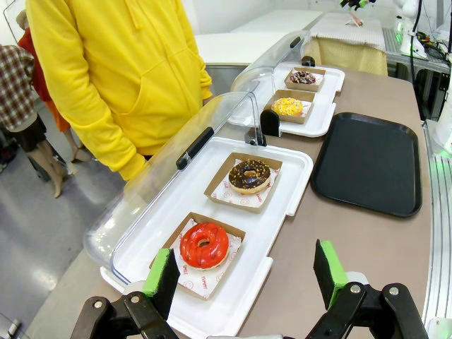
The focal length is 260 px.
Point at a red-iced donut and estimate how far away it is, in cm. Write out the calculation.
Pixel: (205, 244)
Edge pixels: (180, 246), (228, 246)
Apparent size = 228 − 180 = 48 px
Physical size ≈ 8.7 cm
Depth = focal length × physical size ÷ apparent size = 260 × 8.7 ÷ 48 = 47.1 cm
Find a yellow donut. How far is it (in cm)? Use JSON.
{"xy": [286, 106], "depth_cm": 72.7}
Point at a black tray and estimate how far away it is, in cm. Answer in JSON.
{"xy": [366, 167], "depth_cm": 55.1}
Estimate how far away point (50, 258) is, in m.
1.701
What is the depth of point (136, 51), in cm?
51.6
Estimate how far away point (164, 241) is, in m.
0.509
